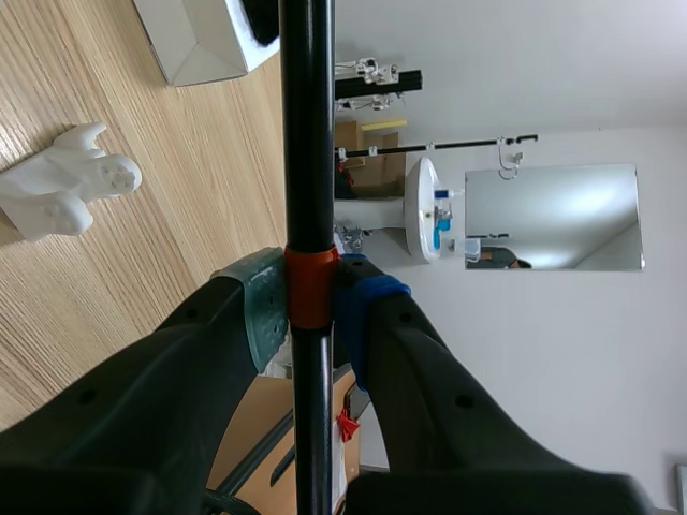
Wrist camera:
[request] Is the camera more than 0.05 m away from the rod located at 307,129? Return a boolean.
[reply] true
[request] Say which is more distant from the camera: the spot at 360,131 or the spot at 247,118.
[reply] spot at 360,131
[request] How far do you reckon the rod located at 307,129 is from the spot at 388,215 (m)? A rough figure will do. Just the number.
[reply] 2.4
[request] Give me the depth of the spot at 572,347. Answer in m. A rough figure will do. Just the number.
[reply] 2.2
